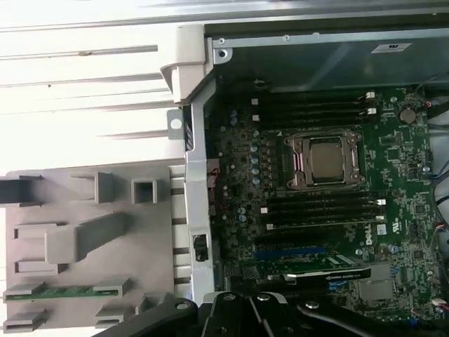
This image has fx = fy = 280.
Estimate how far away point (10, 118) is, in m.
0.373
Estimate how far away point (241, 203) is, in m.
0.356
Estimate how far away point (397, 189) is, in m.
0.362
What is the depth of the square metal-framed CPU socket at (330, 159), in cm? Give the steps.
True size ≈ 8.4 cm
Endpoints: (293, 162), (357, 157)
Size in pixels = √((357 - 293)² + (162 - 157)²) = 64 px
Distance = focal length × true size / size in pixels = 280 × 8.4 / 64 = 36.8 cm
